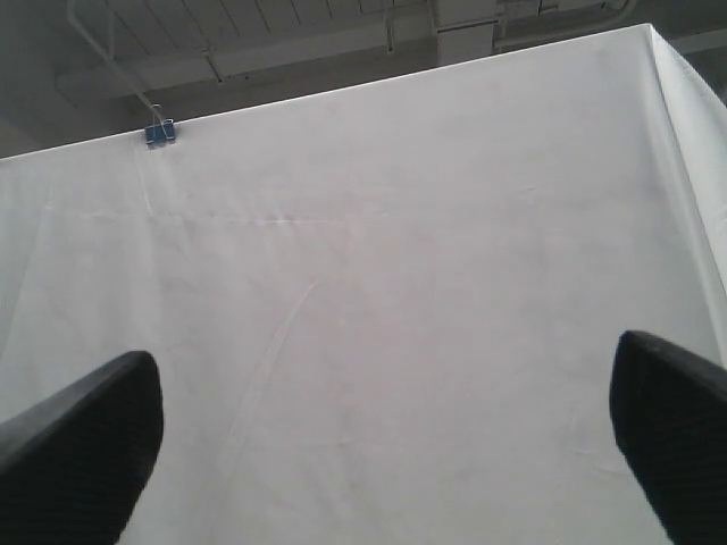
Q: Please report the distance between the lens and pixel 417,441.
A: Approx. 30 inches
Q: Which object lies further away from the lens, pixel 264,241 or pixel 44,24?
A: Pixel 44,24
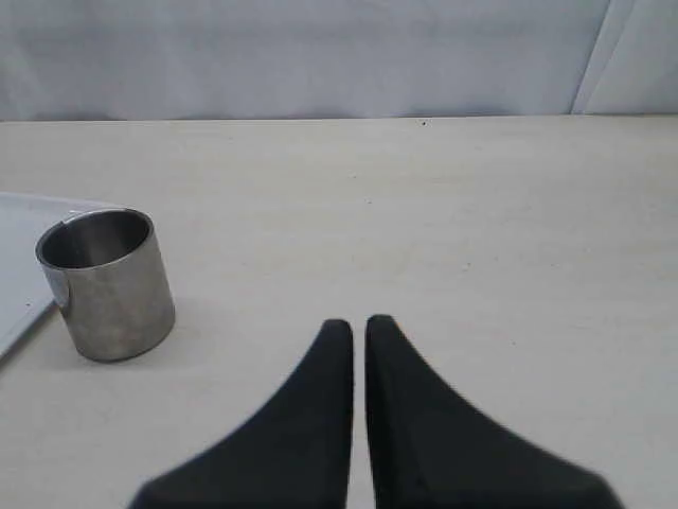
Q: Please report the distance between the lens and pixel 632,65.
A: Approx. 26 inches
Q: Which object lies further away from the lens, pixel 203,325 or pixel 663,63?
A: Pixel 663,63
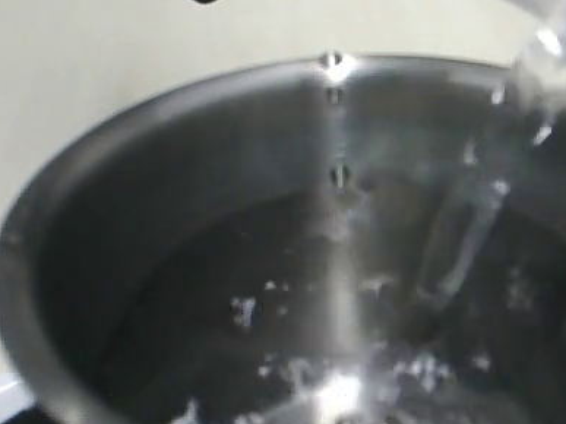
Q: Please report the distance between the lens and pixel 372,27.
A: Approx. 14 inches
